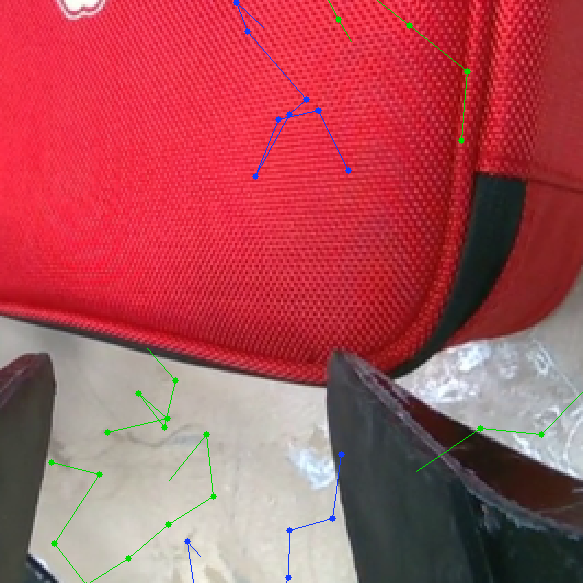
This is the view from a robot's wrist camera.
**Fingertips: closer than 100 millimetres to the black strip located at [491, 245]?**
Yes.

